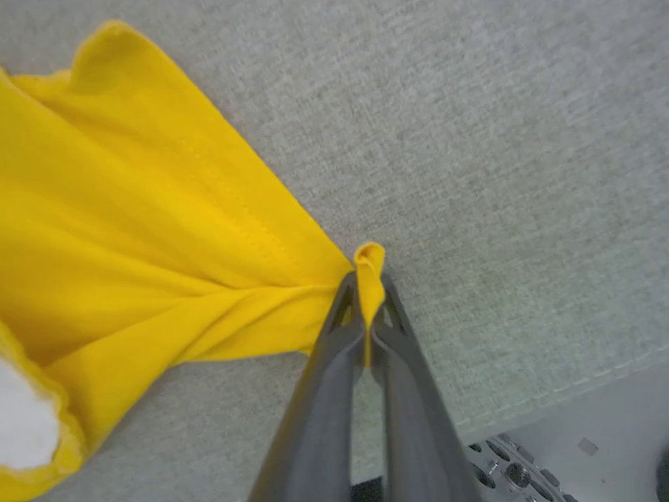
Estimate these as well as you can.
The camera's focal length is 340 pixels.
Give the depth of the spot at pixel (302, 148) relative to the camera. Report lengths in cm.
roughly 12.7 cm
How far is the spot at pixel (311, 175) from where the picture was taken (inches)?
roughly 5.0 in
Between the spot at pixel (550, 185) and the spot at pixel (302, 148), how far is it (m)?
roughly 0.089 m
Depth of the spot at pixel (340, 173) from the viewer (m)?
roughly 0.126 m
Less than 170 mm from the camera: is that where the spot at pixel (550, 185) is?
yes
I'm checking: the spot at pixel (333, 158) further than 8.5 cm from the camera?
yes
